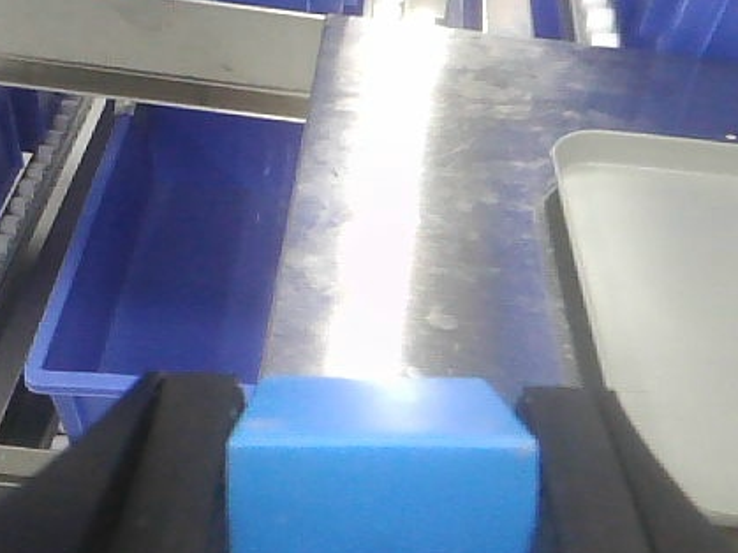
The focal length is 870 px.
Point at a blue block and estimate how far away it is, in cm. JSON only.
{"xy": [383, 497], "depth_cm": 9.2}
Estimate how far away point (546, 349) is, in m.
0.378
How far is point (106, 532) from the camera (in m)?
0.084
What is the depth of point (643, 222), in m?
0.453
